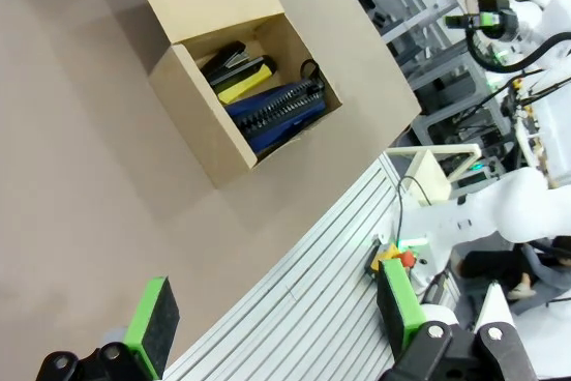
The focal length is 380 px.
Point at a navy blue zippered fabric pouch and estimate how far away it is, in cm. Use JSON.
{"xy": [284, 111], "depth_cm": 49.6}
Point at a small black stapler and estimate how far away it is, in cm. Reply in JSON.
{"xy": [221, 58], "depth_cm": 56.1}
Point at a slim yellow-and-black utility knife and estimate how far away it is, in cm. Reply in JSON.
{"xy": [245, 83], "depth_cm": 58.4}
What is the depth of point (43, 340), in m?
0.32
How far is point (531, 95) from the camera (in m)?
2.28
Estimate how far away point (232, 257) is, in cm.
49.6
